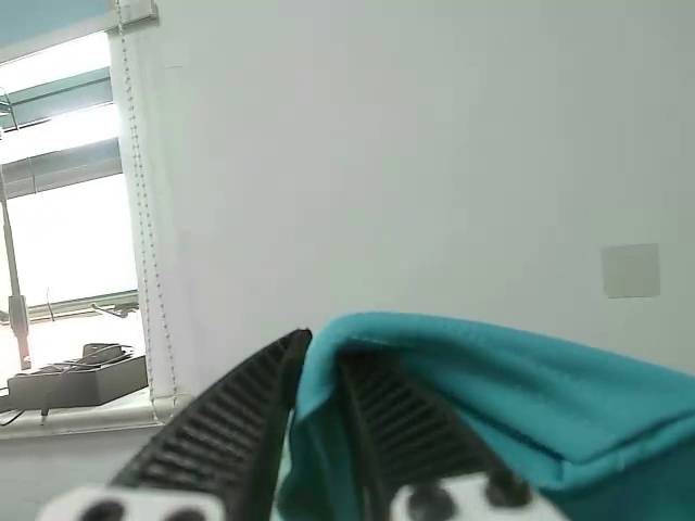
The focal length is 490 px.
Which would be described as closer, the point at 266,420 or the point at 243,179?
the point at 266,420

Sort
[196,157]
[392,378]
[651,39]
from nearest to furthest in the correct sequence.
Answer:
[392,378] < [651,39] < [196,157]

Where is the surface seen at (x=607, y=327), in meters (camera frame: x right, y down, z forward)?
(0.299, 0.074, 0.563)

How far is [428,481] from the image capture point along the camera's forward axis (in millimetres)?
80

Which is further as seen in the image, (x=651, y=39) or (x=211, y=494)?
(x=651, y=39)

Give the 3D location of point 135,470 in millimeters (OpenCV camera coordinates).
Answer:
(-35, 35, 83)

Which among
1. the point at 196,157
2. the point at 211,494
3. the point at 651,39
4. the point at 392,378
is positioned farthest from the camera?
the point at 196,157

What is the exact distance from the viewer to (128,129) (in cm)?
68.8

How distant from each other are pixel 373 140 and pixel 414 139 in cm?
5.2

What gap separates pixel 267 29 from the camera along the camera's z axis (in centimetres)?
64.9

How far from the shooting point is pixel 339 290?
623 millimetres

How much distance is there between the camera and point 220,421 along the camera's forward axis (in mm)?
95

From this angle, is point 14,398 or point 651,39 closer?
point 651,39

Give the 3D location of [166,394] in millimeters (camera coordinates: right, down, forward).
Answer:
(-241, 177, 659)

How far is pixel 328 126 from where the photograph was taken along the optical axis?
0.629 meters

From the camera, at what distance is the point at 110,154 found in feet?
3.147

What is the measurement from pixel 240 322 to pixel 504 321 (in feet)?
1.096

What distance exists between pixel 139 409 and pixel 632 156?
2.218 ft

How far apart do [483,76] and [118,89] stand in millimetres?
497

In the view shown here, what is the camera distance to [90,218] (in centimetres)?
98.5

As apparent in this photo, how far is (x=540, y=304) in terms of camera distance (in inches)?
22.72

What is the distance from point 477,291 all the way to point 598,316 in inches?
5.40

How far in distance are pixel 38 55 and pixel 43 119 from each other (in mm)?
171
